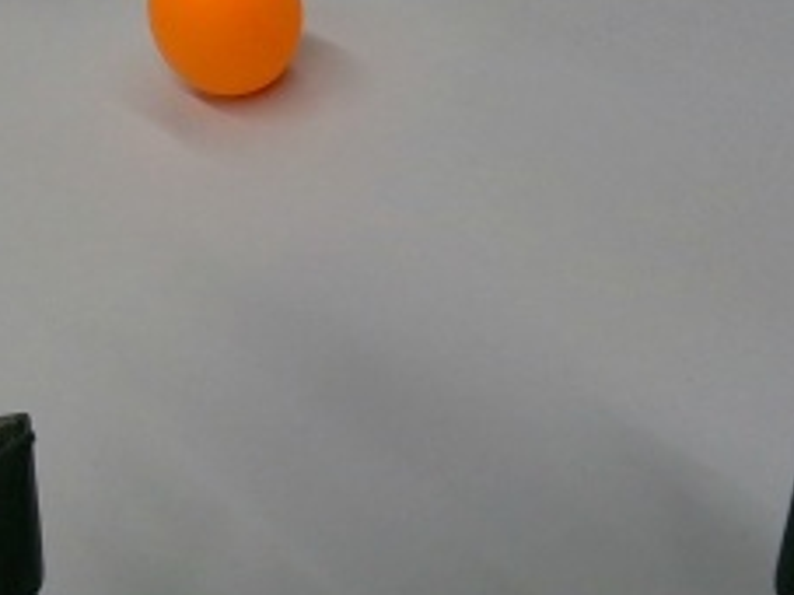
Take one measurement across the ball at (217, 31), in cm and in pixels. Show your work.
Real size ≈ 3.8 cm
Endpoints: (152, 31), (302, 31)
Size in pixels = 302 − 152 = 150 px
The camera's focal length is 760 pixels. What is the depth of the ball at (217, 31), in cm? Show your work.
Distance from the camera = focal length × real size ÷ size in pixels = 760 × 3.8 ÷ 150 = 19.3 cm
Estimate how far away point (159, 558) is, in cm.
13.5
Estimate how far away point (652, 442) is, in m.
0.141
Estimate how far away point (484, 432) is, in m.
0.145
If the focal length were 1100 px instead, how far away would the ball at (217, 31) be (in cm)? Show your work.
Distance from the camera = focal length × real size ÷ size in pixels = 1100 × 3.8 ÷ 150 = 27.9 cm
